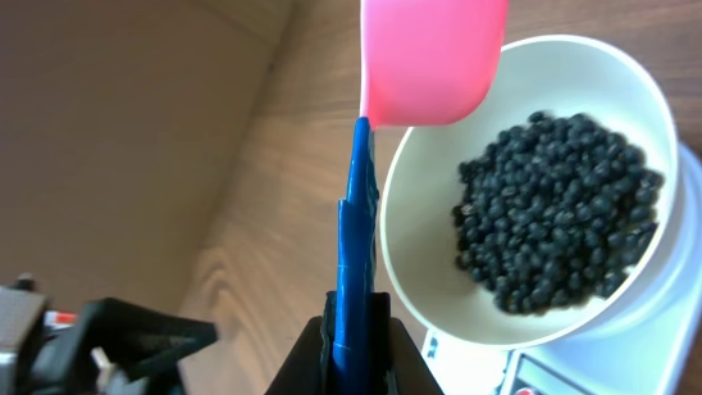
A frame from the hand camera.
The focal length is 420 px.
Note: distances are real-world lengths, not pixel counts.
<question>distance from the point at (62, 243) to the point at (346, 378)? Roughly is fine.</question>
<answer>0.91 m</answer>
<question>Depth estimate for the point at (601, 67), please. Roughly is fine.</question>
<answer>0.20 m</answer>
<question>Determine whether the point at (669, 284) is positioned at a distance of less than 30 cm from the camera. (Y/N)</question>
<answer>Y</answer>
